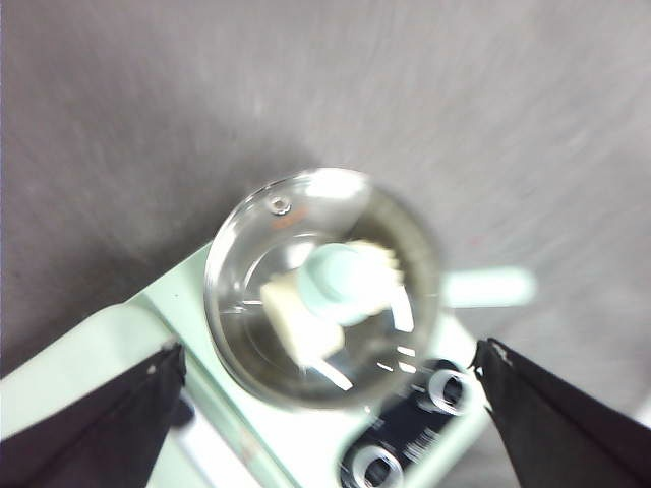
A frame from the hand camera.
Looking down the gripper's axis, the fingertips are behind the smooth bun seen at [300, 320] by 0.149 m.
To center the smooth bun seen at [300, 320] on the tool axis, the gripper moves 0.021 m left and 0.075 m down.
